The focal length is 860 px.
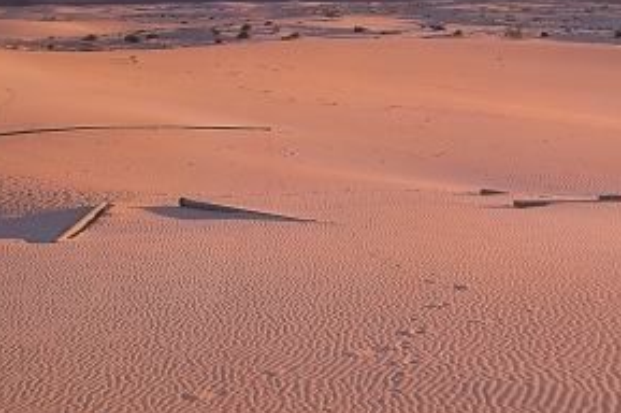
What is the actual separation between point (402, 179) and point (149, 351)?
8111 mm

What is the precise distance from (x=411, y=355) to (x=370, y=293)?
4.91 ft

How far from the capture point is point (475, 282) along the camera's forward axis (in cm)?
806

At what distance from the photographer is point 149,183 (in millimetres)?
13497

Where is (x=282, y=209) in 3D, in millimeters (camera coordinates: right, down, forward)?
(-329, 50, 11695)

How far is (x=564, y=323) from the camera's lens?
6886 mm

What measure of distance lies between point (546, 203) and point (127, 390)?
7.24 meters

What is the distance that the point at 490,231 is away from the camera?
395 inches

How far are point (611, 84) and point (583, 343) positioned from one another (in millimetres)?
23710

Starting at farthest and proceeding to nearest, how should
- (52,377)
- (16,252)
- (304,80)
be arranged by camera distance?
1. (304,80)
2. (16,252)
3. (52,377)

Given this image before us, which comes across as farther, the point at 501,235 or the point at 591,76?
the point at 591,76

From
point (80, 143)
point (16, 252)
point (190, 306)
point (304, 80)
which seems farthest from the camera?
point (304, 80)

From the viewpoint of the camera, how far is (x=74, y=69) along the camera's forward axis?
2730cm

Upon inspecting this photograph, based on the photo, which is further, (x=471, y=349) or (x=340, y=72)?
(x=340, y=72)

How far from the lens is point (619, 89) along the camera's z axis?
90.0ft

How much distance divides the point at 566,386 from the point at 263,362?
2223 millimetres

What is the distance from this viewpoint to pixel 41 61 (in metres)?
28.7

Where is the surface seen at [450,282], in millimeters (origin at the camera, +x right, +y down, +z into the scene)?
(1332, 728, 8084)

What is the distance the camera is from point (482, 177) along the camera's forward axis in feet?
48.4

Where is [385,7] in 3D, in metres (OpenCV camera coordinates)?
(7.06, -18.15, 79.50)

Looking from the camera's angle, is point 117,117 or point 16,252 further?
point 117,117

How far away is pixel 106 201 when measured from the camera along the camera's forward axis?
39.9 ft

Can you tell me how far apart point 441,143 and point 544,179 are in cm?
389
